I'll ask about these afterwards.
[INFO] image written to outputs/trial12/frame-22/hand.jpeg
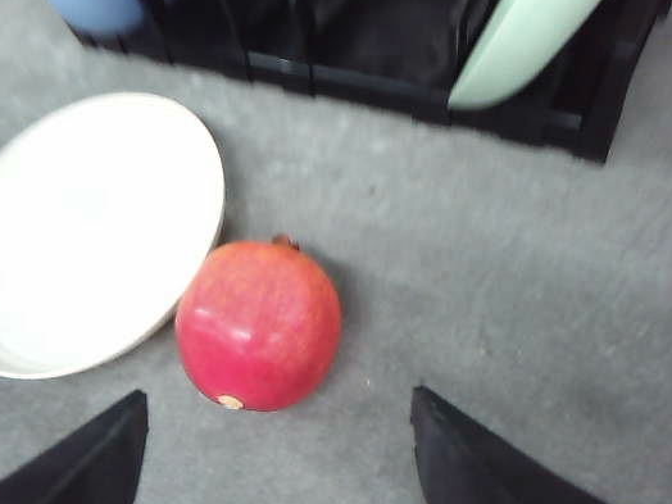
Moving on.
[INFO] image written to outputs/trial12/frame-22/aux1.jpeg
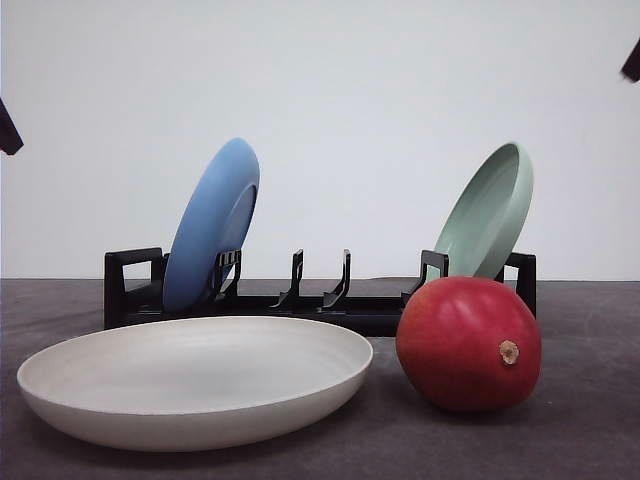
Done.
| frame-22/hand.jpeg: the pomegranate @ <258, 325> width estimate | 2.9in |
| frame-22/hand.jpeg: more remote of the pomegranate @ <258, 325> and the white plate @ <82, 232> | The white plate |
